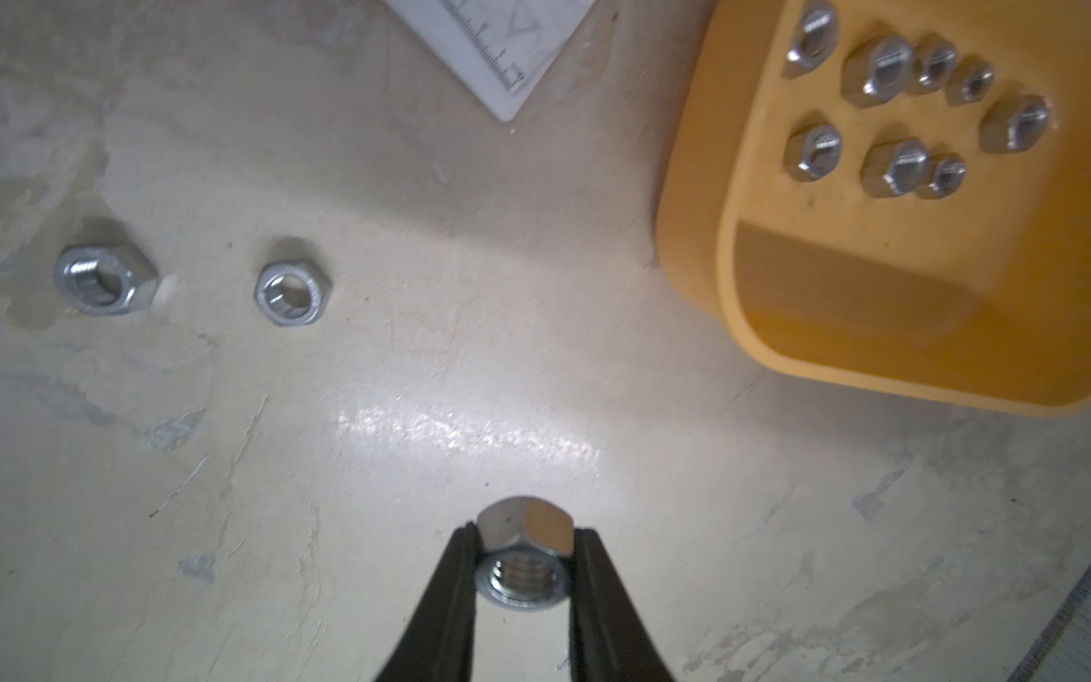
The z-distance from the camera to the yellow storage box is 122 mm.
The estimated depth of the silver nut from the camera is 81 mm.
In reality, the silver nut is 19 mm wide.
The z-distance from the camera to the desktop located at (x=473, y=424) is 192 mm.
